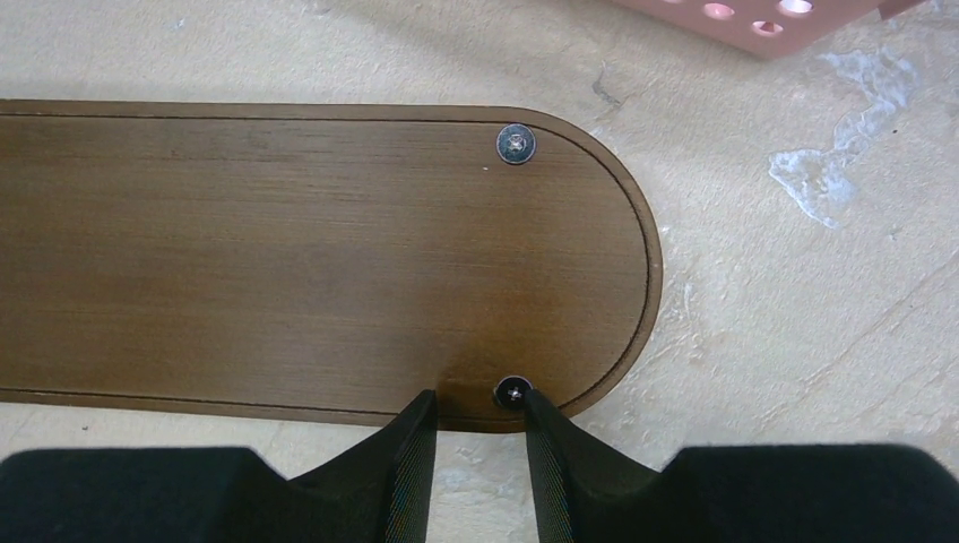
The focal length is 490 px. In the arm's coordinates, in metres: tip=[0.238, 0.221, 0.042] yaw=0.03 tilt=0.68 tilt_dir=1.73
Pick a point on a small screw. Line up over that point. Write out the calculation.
Small screw: pixel (511, 391)
Going straight down, the gripper lands at: (489, 372)
Gap right in the picture ≈ 0.008 m
Gap up in the picture ≈ -0.007 m
Picture right, in the arm's axes = (cos(yaw), sin(yaw)) = (cos(0.03), sin(0.03)) = (1.000, 0.030)
Picture up, in the arm's axes = (-sin(yaw), cos(yaw)) = (-0.030, 1.000)
Move = gap right * picture right + gap up * picture up = 0.008 * (1.000, 0.030) + (-0.007) * (-0.030, 1.000) = (0.008, -0.007) m
Goal = tip + move = (0.238, 0.221) + (0.008, -0.007) = (0.246, 0.214) m
Distance to move = sqrt(0.008^2 + (-0.007)^2) = 0.011 m
Lined up before moving (within 0.02 m)? 0.011 < 0.02, so yes
